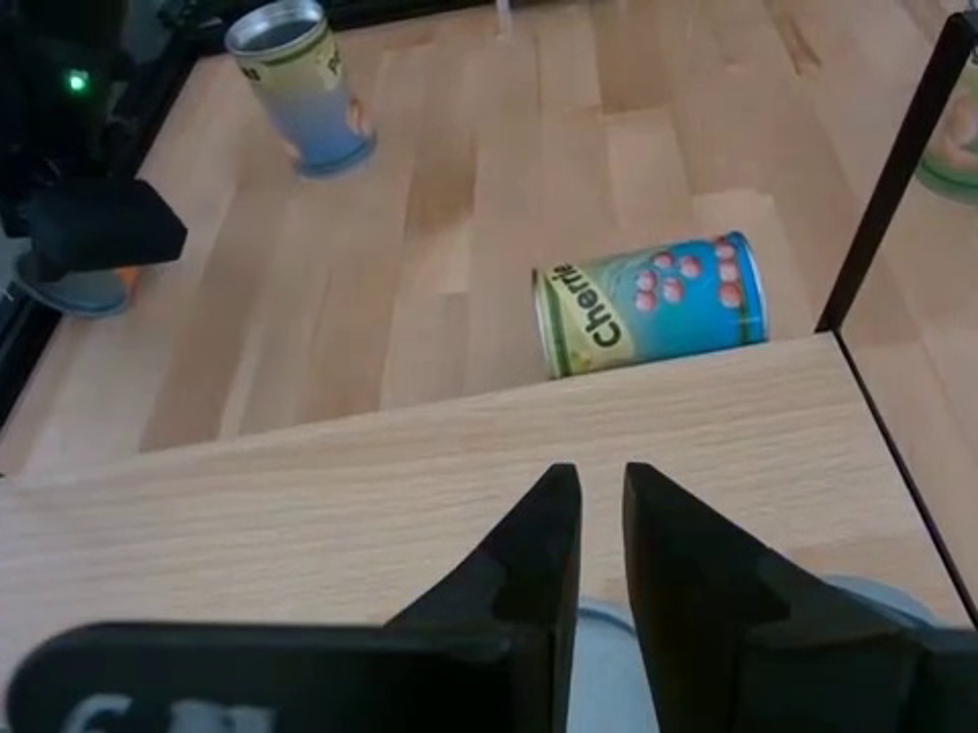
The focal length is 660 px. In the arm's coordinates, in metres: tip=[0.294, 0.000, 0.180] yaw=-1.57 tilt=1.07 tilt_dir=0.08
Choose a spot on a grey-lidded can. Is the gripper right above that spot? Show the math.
Grey-lidded can: pixel (282, 47)
Spot straight below the gripper: (622, 656)
Offset right in the picture: about -0.179 m
Offset up in the picture: about 0.369 m
Picture right, in the arm's axes = (cos(yaw), sin(yaw)) = (cos(-1.57), sin(-1.57)) = (0.001, -1.000)
Picture up, in the arm's axes = (-sin(yaw), cos(yaw)) = (1.000, 0.001)
Move = offset right * picture right + offset up * picture up = -0.179 * (0.001, -1.000) + 0.369 * (1.000, 0.001) = (0.369, 0.179) m
New position = tip + move = (0.294, 0.000) + (0.369, 0.179) = (0.663, 0.179) m
Length of the move = sqrt(0.369^2 + 0.179^2) = 0.410 m
Lined up (within 0.02 m)? 0.410 >= 0.02, so no
